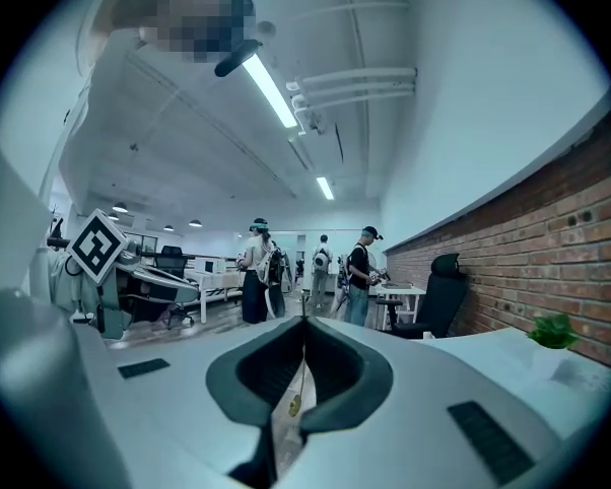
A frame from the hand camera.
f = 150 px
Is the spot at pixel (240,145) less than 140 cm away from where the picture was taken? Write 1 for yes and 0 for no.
0

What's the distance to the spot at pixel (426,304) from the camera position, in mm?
993 mm or so.

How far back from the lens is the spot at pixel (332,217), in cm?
It's roughly 467.9 cm from the lens.

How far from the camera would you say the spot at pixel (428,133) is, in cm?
The depth is 96.1 cm.

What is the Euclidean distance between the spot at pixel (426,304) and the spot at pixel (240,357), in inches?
The distance is about 56.7 in.

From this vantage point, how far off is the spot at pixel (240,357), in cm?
Its depth is about 5.6 cm.

